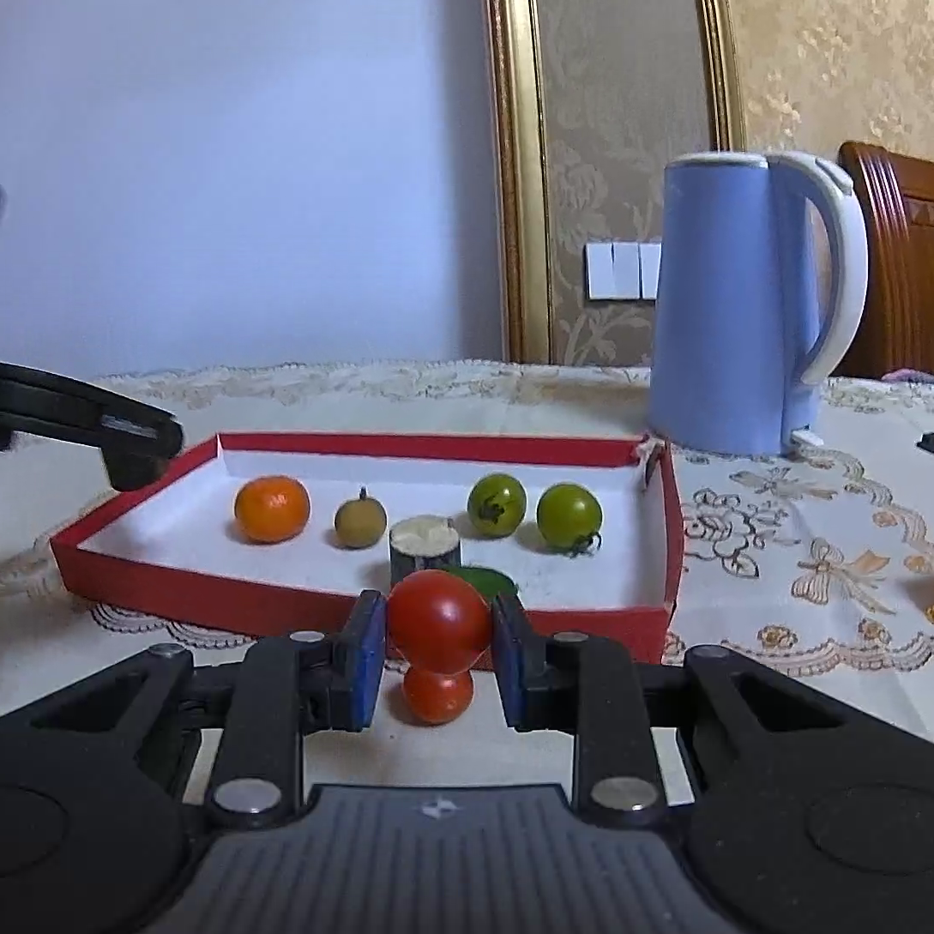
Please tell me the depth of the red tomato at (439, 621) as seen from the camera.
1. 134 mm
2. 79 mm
1
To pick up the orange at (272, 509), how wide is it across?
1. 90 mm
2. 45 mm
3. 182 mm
2
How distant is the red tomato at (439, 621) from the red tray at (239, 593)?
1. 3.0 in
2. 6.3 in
2
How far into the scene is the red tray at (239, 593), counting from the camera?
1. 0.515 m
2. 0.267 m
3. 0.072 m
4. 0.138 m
2
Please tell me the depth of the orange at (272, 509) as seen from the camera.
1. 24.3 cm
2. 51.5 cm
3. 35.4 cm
3
